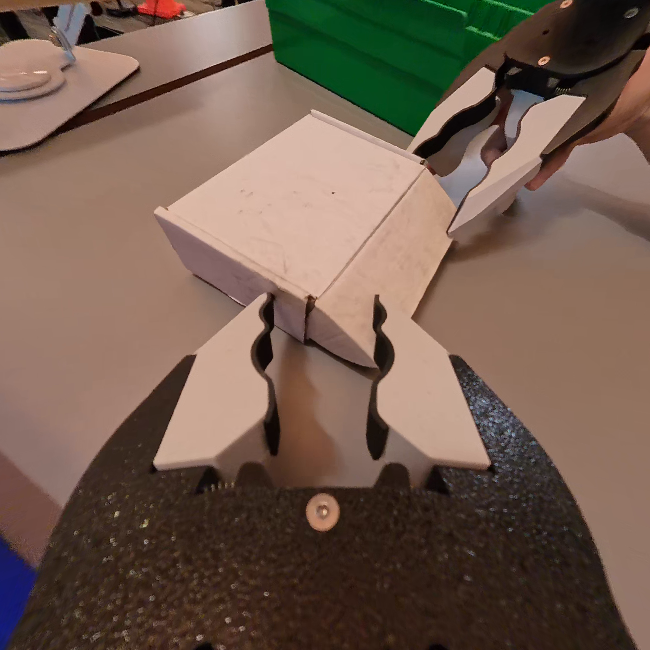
What's the z-distance of the spot at (211, 237) from the camera? Report lengths in cm. 15.0cm.
What is the true 3D distance from the spot at (545, 370) to the spot at (516, 354)? Report lengths in cm. 2.0cm.
What's the depth of the spot at (545, 370) in this frame? Report lengths in cm. 18.6cm.
Kindly provide the distance between the spot at (211, 237) and the spot at (470, 419). Report lengths in cm. 14.7cm.
Along the viewing direction, how far away is the spot at (226, 155)? Report lengths in cm. 27.6cm.
Which object lies further away from the lens, the spot at (40, 545) or the spot at (516, 354)? The spot at (516, 354).
How much is the distance from the spot at (226, 155) to the spot at (52, 461)? Report lengths in cm. 28.0cm.
